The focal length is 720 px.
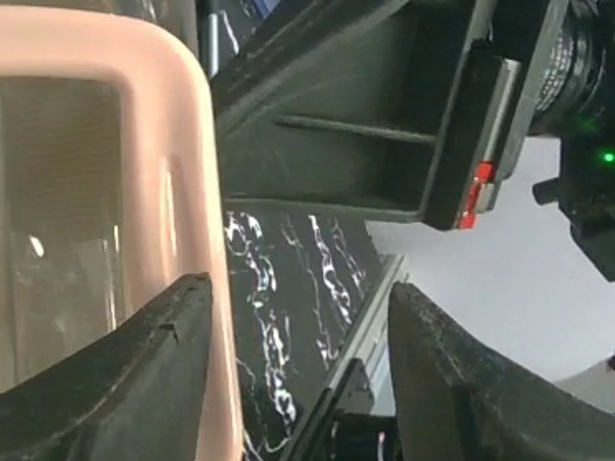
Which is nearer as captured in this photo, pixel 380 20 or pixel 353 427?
pixel 380 20

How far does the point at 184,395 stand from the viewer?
0.358 ft

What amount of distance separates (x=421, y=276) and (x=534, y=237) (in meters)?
0.164

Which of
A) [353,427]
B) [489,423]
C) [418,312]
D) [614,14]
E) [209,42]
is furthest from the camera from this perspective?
[353,427]

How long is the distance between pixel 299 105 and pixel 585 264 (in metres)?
0.774

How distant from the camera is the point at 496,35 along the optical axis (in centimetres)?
19.9

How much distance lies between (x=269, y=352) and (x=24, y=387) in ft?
1.898

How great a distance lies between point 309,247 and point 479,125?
0.551 metres

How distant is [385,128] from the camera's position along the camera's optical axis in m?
0.193

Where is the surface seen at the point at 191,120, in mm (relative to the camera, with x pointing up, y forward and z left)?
(23, 151, 24)

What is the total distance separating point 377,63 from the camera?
19.1cm

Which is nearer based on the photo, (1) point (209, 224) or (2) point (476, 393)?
(2) point (476, 393)

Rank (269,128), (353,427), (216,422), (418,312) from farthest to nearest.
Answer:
(353,427), (269,128), (216,422), (418,312)

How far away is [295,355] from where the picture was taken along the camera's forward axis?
2.303 ft

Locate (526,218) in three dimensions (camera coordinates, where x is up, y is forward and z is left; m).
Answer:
(0.016, 0.864, -0.264)

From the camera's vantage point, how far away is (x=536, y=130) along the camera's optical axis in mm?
246

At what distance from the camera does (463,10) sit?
0.188 m

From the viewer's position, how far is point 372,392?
0.850 m

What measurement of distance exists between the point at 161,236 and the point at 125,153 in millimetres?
19

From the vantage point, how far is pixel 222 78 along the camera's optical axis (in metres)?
0.174

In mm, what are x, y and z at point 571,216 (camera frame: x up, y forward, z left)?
(6, 298, -110)

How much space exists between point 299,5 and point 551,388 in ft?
0.426
